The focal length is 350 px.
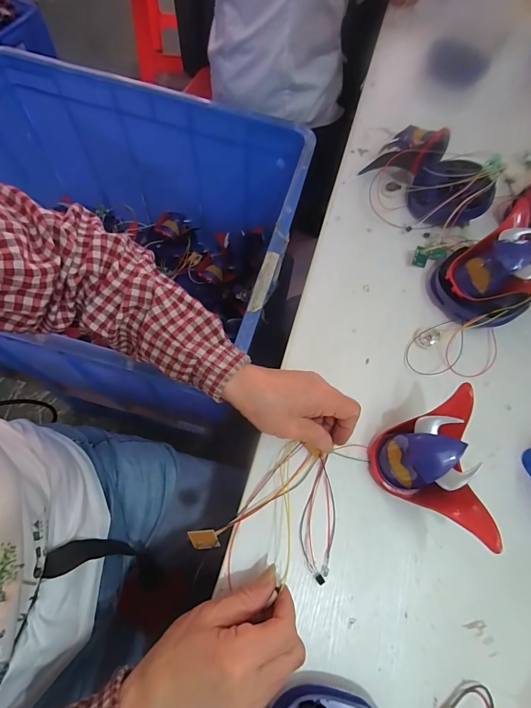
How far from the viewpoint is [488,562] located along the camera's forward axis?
322mm

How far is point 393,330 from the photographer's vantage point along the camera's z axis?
1.364 ft

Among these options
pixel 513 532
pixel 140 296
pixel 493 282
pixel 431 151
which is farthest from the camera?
pixel 431 151

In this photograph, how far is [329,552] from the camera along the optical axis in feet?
1.047

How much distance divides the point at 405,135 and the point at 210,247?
0.486 m

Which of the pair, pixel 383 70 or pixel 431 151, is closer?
pixel 431 151

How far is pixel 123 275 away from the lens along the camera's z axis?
30.6 centimetres

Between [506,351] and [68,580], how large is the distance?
1.704ft

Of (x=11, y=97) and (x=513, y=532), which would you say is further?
(x=11, y=97)

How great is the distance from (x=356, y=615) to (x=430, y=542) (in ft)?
0.310

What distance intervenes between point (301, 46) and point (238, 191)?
29.9 centimetres

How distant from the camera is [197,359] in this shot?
0.972 ft

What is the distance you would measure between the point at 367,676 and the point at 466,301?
1.233 feet

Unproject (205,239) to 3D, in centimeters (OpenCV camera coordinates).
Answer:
(-14.1, -27.0, 82.2)

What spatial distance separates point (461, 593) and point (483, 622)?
0.081 feet

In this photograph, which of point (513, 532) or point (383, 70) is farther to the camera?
point (383, 70)

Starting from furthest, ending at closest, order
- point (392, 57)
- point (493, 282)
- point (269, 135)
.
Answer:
1. point (392, 57)
2. point (269, 135)
3. point (493, 282)

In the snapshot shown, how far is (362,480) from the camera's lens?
347 millimetres

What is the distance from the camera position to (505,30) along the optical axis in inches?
25.46

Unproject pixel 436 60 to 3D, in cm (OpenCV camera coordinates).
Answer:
(34.2, -58.9, 70.2)

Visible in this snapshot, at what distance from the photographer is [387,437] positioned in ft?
1.145

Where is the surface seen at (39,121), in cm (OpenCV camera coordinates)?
(-42.9, -44.0, 66.4)

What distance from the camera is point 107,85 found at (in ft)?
1.944
